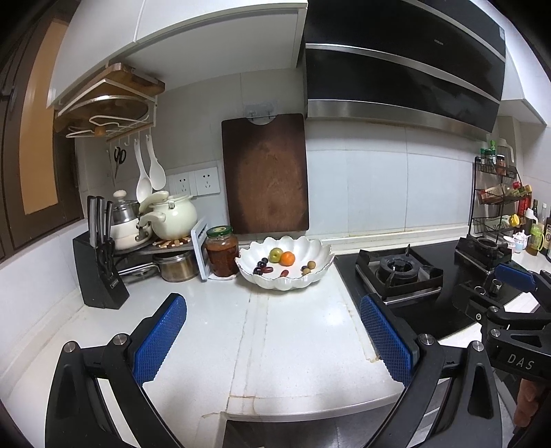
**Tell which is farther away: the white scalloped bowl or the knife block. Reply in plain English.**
Given the white scalloped bowl and the knife block, the farther one from the lens is the white scalloped bowl.

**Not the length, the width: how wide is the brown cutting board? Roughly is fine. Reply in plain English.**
The true width of the brown cutting board is 27 cm.

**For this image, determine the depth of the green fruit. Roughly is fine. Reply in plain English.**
Relative to the camera, the green fruit sits at a depth of 68 cm.

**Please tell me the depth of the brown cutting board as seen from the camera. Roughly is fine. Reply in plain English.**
Seen from the camera, the brown cutting board lies at a depth of 66 cm.

